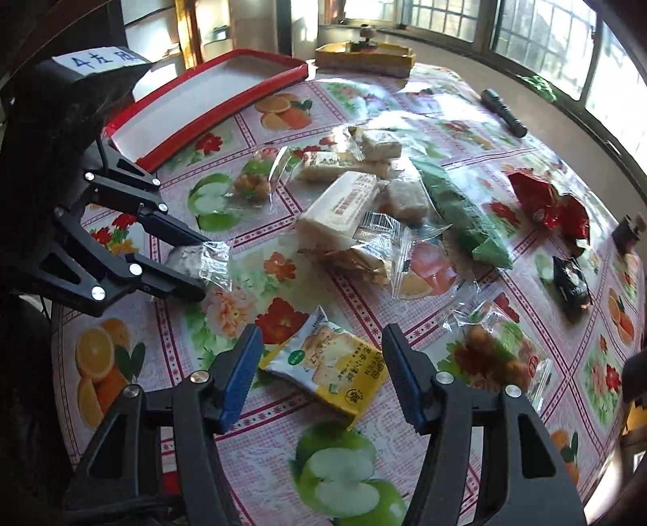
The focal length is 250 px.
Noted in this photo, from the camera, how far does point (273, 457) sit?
104mm

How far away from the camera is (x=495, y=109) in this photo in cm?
37.8

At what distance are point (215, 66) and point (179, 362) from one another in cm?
50.2

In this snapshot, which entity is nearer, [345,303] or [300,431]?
[300,431]

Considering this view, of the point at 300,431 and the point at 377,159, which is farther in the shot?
the point at 377,159

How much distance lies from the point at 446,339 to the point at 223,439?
149 millimetres

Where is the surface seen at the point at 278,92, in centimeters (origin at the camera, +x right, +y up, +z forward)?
(-6.2, 25.4, 29.5)

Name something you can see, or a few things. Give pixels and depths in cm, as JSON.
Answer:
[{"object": "yellow cracker packet", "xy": [327, 364], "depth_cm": 12.2}]

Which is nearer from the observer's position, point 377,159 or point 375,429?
point 375,429

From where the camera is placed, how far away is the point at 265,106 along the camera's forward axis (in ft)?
0.92

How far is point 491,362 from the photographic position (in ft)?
0.41

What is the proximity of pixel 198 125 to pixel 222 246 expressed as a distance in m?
0.18

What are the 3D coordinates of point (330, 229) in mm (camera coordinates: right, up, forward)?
(5, 20, 132)

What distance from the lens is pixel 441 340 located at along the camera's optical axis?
5.59 inches

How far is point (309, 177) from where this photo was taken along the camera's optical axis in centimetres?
21.3

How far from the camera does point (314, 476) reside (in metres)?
0.10

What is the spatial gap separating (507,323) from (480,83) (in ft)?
4.41

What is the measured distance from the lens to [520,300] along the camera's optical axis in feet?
0.51
